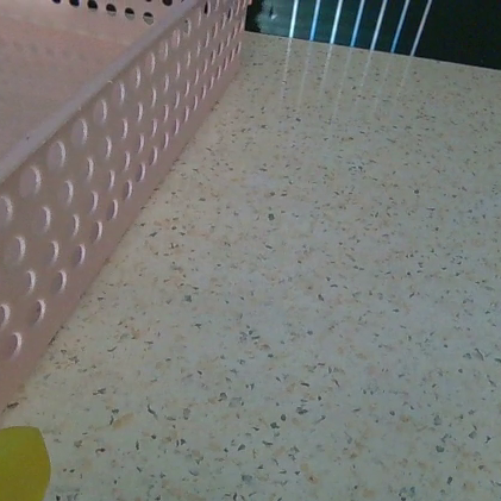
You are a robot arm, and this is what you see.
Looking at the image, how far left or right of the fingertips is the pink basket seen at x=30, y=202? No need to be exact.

I'd say 3 inches to the left.

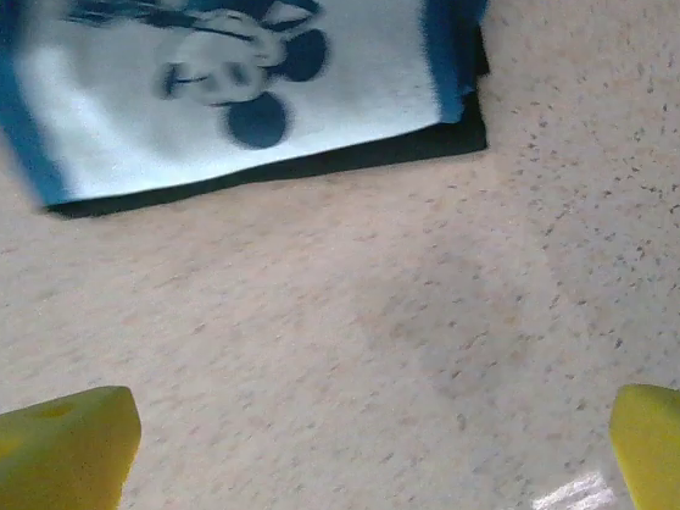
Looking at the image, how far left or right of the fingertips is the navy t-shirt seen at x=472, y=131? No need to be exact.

I'd say 2 inches to the right.

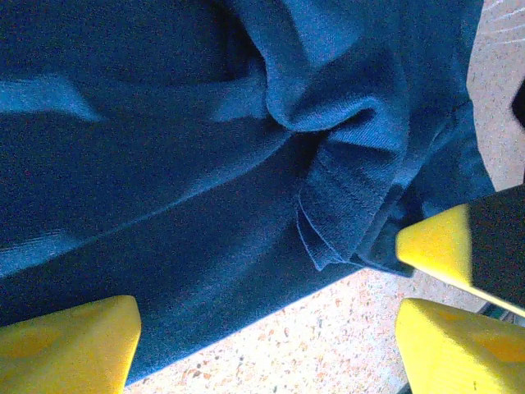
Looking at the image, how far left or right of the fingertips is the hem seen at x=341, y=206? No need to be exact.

I'd say 1 inch to the right.

